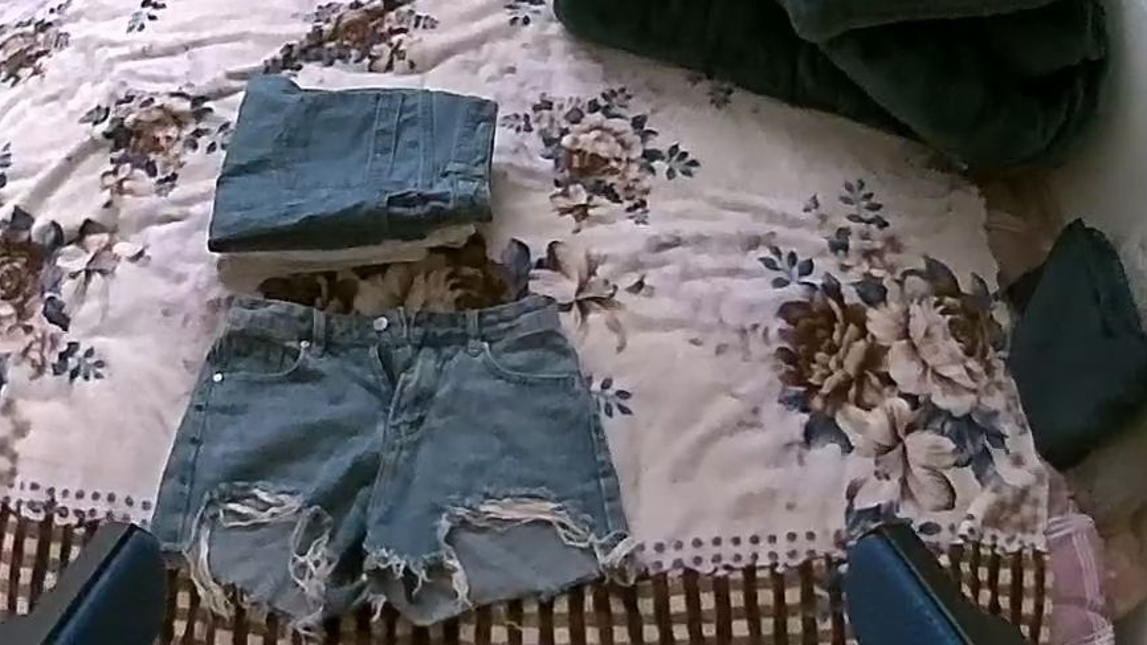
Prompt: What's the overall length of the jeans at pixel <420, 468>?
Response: Roughly 24.2 cm

